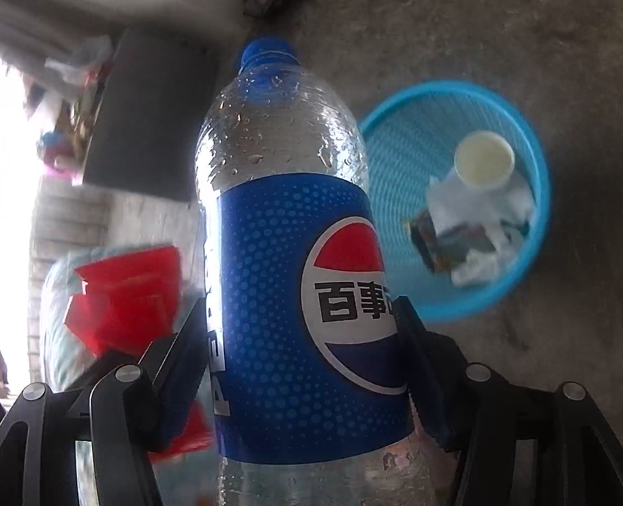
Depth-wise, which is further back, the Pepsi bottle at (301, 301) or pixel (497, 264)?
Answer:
Pixel (497, 264)
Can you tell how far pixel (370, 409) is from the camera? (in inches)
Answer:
~3.1 in
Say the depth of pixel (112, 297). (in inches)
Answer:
~6.1 in
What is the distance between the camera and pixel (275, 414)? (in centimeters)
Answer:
~7.7 cm
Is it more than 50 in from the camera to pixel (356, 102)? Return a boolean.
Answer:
False
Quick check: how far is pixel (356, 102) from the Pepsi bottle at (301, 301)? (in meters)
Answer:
~0.676 m
